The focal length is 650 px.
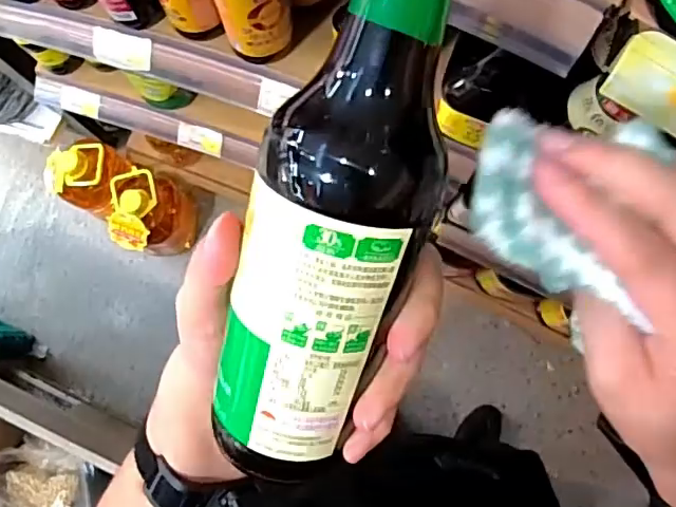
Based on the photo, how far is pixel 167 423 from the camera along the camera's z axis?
351 mm

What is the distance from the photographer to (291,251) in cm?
21.6

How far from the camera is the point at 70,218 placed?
5.302 feet

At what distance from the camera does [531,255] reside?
0.731 feet

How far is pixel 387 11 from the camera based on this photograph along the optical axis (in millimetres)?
197

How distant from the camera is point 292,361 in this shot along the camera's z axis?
0.233m

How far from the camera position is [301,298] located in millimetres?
219

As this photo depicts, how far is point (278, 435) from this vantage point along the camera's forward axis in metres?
0.250

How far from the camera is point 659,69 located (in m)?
0.302
